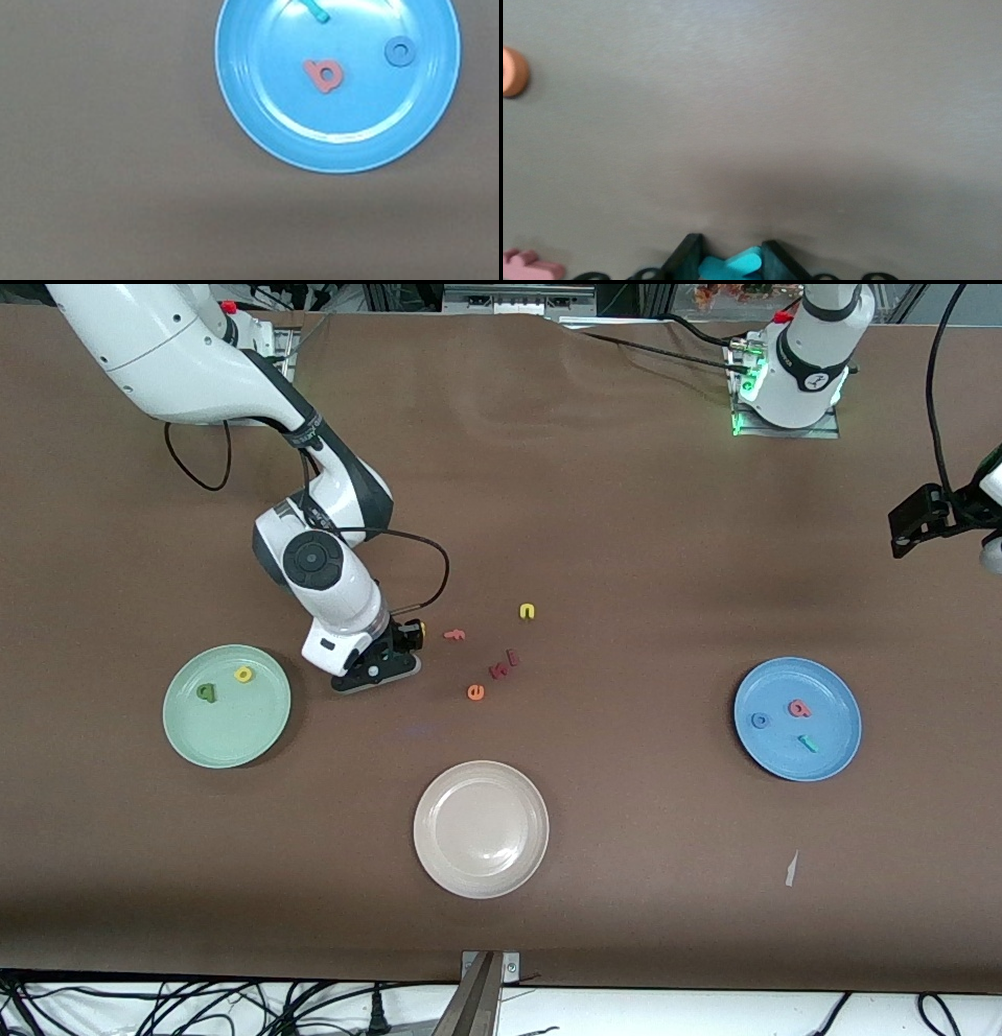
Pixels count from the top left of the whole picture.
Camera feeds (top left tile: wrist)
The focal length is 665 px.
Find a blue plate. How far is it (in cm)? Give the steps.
Pixel: (279, 86)
Endpoints: (216, 50), (460, 50)
Span in the image = 460 - 216 = 244 px
True span: about 19.7 cm
Distance from the camera = focal length * true span / span in the image = 665 * 19.7 / 244 = 53.7 cm
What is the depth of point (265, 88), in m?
0.554
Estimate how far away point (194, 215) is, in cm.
57.7
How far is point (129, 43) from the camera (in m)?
0.560
